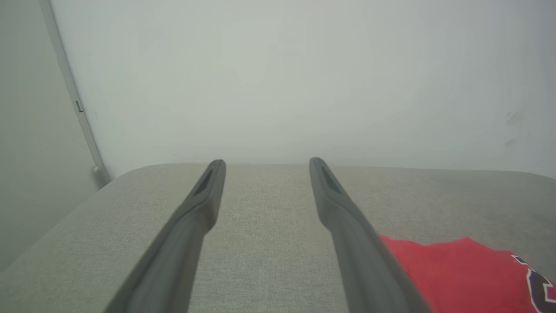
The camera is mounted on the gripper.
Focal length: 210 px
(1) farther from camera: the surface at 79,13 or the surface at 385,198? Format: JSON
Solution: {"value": "surface at 79,13"}
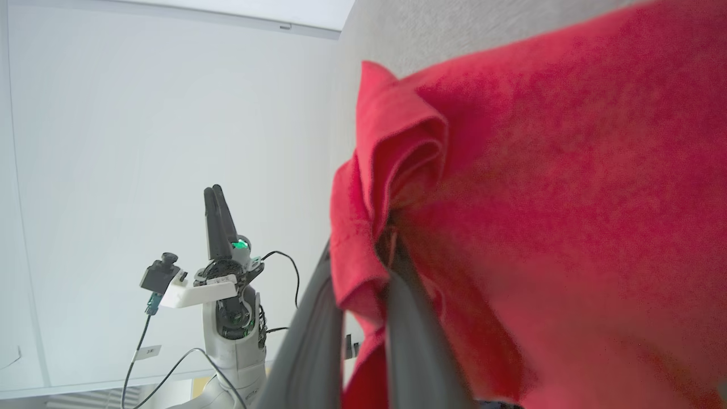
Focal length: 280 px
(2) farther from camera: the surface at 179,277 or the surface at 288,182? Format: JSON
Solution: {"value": "surface at 288,182"}
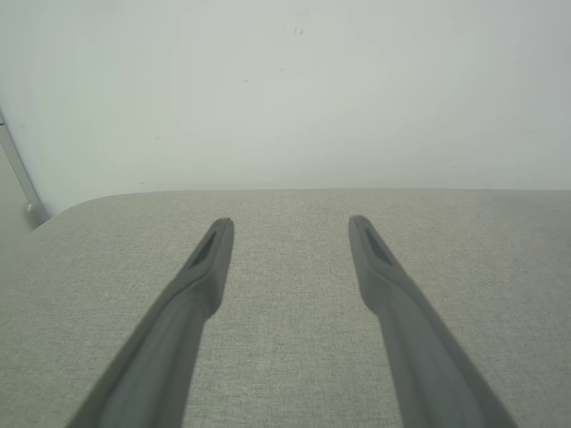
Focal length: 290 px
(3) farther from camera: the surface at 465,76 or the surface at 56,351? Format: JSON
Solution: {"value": "surface at 465,76"}
